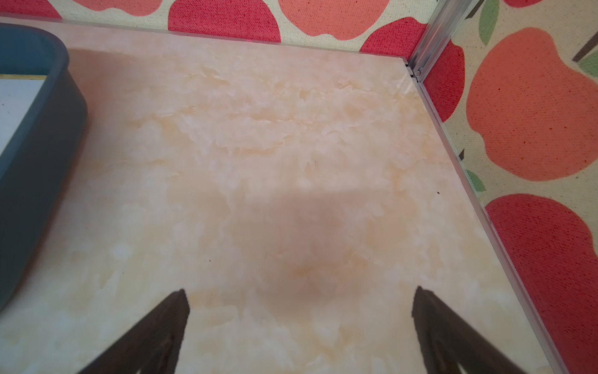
Is the box at [31, 142] located more distant from the camera compared to the spot at pixel [433, 58]? (Y/N)
N
camera to the spot at pixel [179, 366] distance pls
Use mm. Use a full sentence.
The spot at pixel [179, 366] has a depth from the camera of 178 mm.
Estimate the distance from the camera to the spot at pixel [210, 268]. Use mm. Use a full sentence.
Measured from the camera, the spot at pixel [210, 268] is 210 mm away.
The spot at pixel [158, 39]: how much farther than the spot at pixel [68, 321] (mm)? Use a full sentence.
Along the optical axis, the spot at pixel [158, 39] lies beyond the spot at pixel [68, 321] by 160 mm.
distance camera the spot at pixel [212, 249]
Use mm. Use a full sentence.
Measured from the camera, the spot at pixel [212, 249] is 217 mm away.
What's the range from the camera to the spot at pixel [423, 192] (mm)? Use a full sentence.
Measured from the camera, the spot at pixel [423, 192] is 296 mm away.
